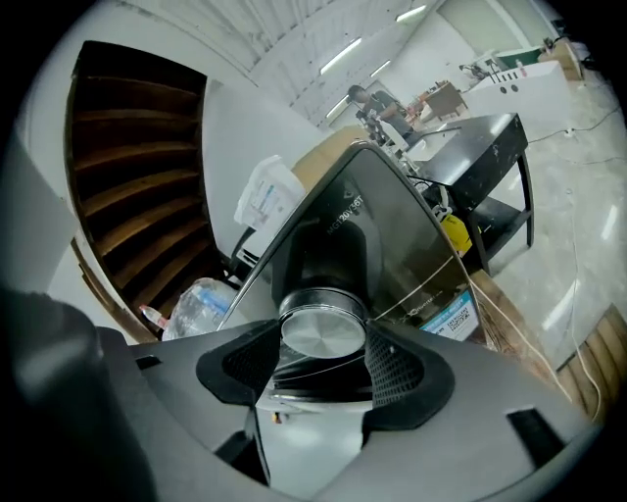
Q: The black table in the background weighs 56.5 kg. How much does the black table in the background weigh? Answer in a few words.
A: 56.5 kg
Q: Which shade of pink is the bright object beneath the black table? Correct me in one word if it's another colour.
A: Yellow
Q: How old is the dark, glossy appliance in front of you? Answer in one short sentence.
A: I can't tell its age from the photo.
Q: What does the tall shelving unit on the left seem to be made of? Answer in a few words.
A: Dark brown wood
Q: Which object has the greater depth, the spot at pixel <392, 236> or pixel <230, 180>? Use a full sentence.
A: When the spot at pixel <392, 236> and pixel <230, 180> are compared by camera distance, the farther is pixel <230, 180>.
